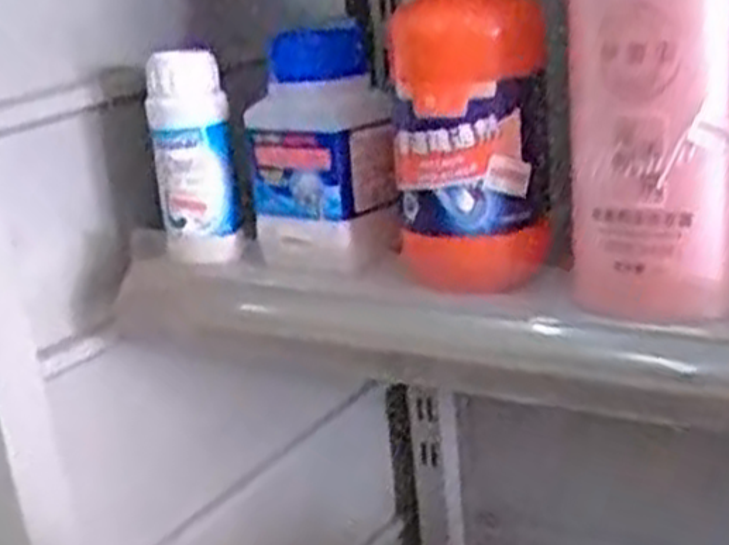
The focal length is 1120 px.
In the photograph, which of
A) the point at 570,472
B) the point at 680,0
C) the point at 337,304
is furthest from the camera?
the point at 570,472

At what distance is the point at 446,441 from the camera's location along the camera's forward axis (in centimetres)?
88.6

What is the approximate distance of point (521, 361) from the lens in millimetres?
492

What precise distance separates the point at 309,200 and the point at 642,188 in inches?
7.06

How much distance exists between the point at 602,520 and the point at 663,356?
440 mm

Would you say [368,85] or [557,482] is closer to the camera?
[368,85]

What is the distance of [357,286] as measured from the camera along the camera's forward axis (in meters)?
0.55

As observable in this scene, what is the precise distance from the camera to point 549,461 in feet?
2.83

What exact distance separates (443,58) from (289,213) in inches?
4.57

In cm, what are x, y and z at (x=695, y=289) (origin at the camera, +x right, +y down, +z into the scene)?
(13.3, 0.7, 44.3)

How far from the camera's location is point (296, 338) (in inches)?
22.54

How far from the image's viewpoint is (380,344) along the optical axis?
537 mm

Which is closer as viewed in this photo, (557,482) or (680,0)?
(680,0)

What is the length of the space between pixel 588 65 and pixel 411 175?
0.11 metres

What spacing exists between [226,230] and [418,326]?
0.429ft

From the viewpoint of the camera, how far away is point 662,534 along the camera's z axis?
84.8 centimetres

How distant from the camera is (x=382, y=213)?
20.90 inches

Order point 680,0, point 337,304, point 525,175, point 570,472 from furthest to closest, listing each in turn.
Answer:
point 570,472
point 337,304
point 525,175
point 680,0

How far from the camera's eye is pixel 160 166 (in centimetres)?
58.9

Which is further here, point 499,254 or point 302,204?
point 302,204

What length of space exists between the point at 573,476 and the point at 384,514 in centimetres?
15.0

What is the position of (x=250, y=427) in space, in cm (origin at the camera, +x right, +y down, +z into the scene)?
(-8.1, 11.0, 80.3)

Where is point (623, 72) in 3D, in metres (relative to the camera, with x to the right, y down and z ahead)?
(0.097, -0.075, 0.416)
